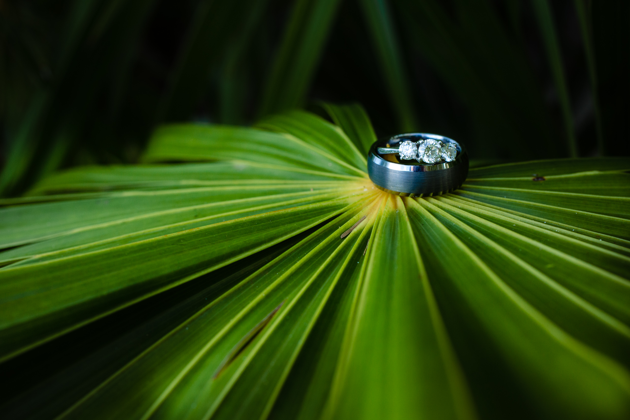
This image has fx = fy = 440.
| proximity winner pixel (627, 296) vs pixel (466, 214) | pixel (627, 296) |
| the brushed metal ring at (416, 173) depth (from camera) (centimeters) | 10.3 |
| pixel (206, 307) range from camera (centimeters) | 9.0 |
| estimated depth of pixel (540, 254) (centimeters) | 8.5 |
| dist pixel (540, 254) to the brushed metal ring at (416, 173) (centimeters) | 3.2 |
